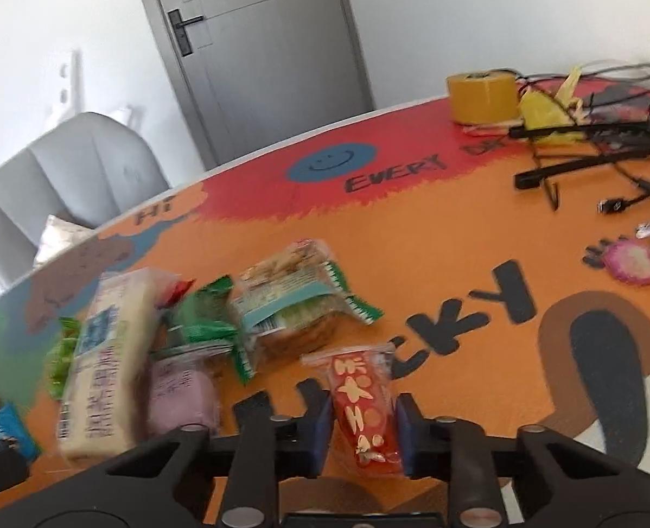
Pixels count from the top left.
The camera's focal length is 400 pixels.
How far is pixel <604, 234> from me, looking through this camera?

approx. 215 millimetres

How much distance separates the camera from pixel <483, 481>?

approx. 62 millimetres

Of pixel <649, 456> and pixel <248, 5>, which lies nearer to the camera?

pixel <649, 456>

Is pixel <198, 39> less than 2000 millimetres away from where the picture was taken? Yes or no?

yes

